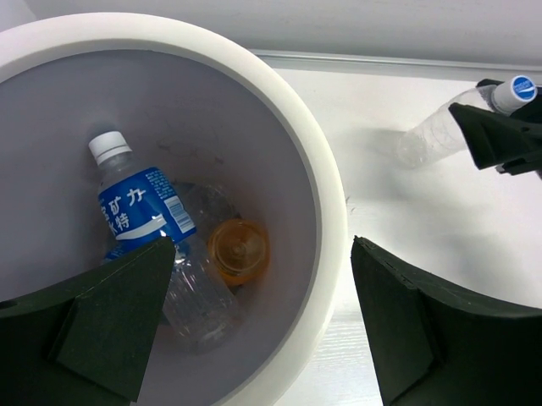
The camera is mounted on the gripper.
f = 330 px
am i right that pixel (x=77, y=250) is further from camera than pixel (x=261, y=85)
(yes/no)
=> Yes
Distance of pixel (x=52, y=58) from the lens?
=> 7.6 inches
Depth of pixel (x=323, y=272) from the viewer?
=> 7.7 inches
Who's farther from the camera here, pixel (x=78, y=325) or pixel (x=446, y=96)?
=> Pixel (x=446, y=96)
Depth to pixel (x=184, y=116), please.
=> 11.2 inches
